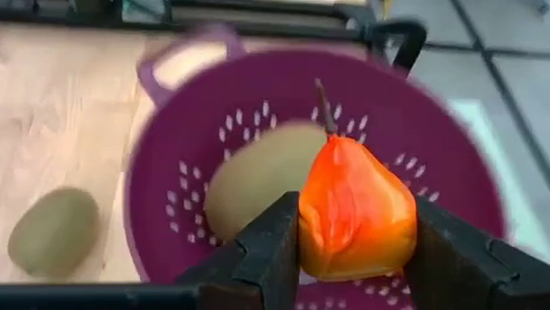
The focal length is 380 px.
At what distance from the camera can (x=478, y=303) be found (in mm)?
60

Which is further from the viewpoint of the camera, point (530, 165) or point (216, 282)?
point (530, 165)

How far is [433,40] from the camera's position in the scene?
1.989 m

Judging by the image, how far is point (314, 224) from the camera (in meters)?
0.089

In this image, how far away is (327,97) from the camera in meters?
0.200

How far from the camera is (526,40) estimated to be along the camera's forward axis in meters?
2.097

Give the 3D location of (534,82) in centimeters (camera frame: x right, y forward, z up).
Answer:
(140.2, 187.9, 39.1)

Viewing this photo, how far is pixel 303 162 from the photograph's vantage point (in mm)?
176

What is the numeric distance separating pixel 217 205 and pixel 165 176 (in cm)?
2.5

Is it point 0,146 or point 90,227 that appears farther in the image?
point 0,146

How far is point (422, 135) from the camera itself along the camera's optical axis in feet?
0.604

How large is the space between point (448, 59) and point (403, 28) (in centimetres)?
162.2

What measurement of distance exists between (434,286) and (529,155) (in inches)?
74.10

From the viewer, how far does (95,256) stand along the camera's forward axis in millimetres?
345

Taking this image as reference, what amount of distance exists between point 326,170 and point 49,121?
41.0 cm

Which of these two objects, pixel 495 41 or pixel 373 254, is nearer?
pixel 373 254

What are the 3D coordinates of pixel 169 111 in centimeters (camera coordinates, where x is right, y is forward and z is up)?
(-4.3, 16.1, 1.8)
